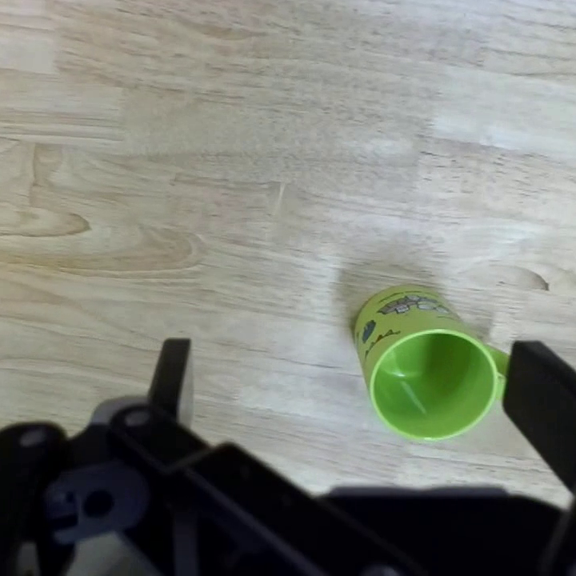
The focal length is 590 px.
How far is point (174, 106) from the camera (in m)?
0.442
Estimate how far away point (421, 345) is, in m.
0.488
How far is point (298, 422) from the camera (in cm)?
52.2
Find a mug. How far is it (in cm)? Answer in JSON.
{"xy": [407, 335], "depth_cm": 38.9}
